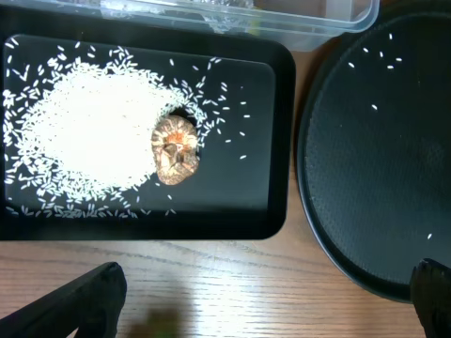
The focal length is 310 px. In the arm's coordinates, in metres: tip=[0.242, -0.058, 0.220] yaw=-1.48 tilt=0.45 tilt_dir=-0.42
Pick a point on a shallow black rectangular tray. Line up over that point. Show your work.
Shallow black rectangular tray: at (230, 200)
Spot straight below the gripper: (217, 186)
Error right in the image ≈ 0.013 m
Error up in the image ≈ -0.015 m
Image right, in the arm's axes = (cos(yaw), sin(yaw)) = (cos(-1.48), sin(-1.48)) = (0.091, -0.996)
Image up, in the arm's axes = (-sin(yaw), cos(yaw)) = (0.996, 0.091)
Move = error right × image right + error up × image up = 0.013 × (0.091, -0.996) + (-0.015) × (0.996, 0.091) = (-0.014, -0.014) m
Target = tip + move = (0.242, -0.058) + (-0.014, -0.014) = (0.228, -0.072) m
Length of the move = √((-0.014)² + (-0.014)²) = 0.01980 m
Lined up already (within 0.02 m)? 0.01980 < 0.02, so yes
